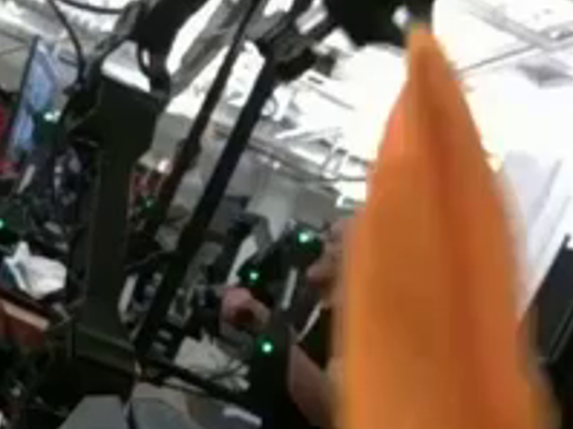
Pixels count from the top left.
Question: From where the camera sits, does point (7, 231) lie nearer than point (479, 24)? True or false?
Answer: True.

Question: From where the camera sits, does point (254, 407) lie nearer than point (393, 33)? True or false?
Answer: False.

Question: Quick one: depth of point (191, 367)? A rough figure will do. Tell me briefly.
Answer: Around 206 cm.

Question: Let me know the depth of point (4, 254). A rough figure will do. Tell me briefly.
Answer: Its depth is about 194 cm.

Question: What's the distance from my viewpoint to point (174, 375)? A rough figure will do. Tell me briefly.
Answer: Estimated at 197 cm.

